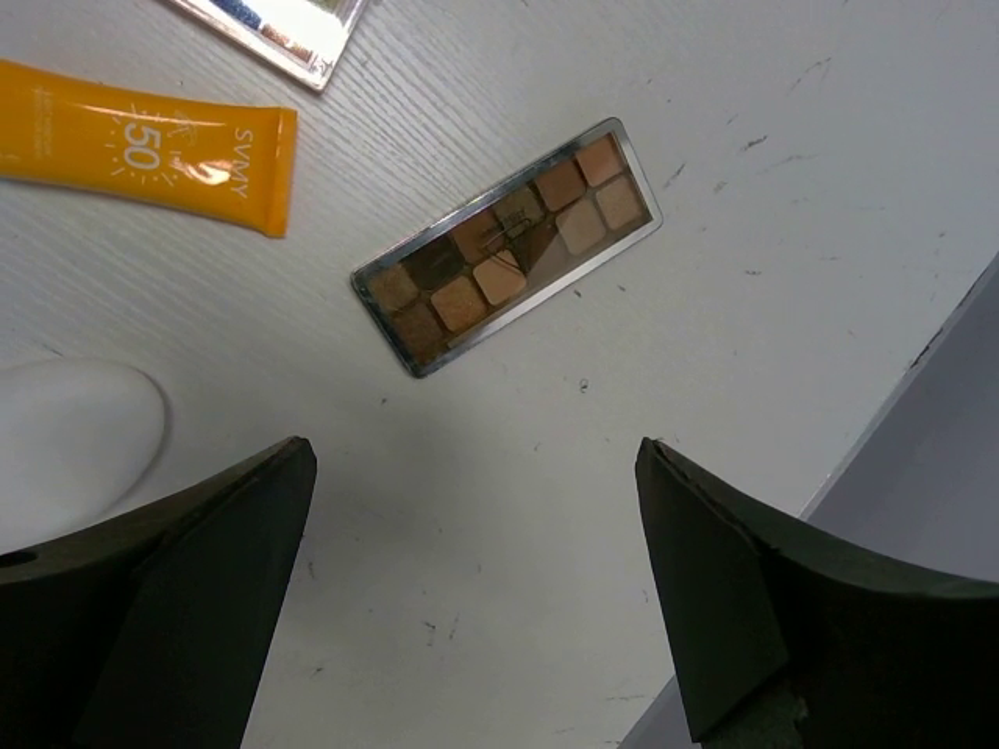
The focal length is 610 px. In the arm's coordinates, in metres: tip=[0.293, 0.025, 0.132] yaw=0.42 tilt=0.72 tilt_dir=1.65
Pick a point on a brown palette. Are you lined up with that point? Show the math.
Brown palette: at (508, 252)
Where the gripper would land if it went straight down: (407, 366)
Offset right in the picture: about 0.043 m
Offset up in the picture: about 0.048 m
Picture right, in the arm's axes = (cos(yaw), sin(yaw)) = (cos(0.42), sin(0.42)) = (0.913, 0.408)
Picture up, in the arm's axes = (-sin(yaw), cos(yaw)) = (-0.408, 0.913)
Move = offset right * picture right + offset up * picture up = 0.043 * (0.913, 0.408) + 0.048 * (-0.408, 0.913) = (0.020, 0.061) m
Target = tip + move = (0.293, 0.025) + (0.020, 0.061) = (0.313, 0.086) m
Distance to move = sqrt(0.020^2 + 0.061^2) = 0.064 m
Lined up (within 0.02 m)? 0.064 >= 0.02, so no
